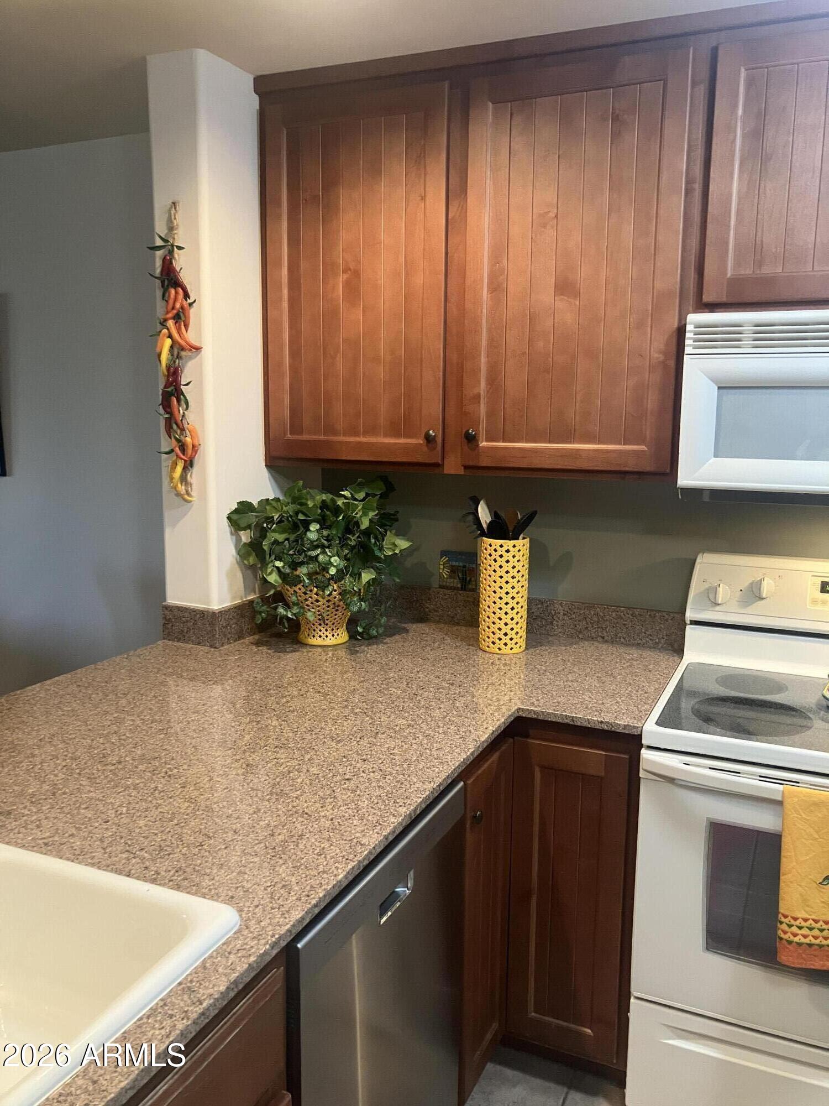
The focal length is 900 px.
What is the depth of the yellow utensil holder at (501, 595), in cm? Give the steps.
Edges: (504, 541), (504, 654)
Physical size ≈ 29.6 cm
Size in pixels = 654 − 541 = 113 px
Depth = focal length × physical size / size in pixels = 900 × 29.6 / 113 = 235.8 cm
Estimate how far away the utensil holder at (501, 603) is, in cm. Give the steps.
Edges: (504, 541), (504, 654)
Physical size ≈ 29.6 cm
Size in pixels = 654 − 541 = 113 px
Depth = focal length × physical size / size in pixels = 900 × 29.6 / 113 = 235.8 cm
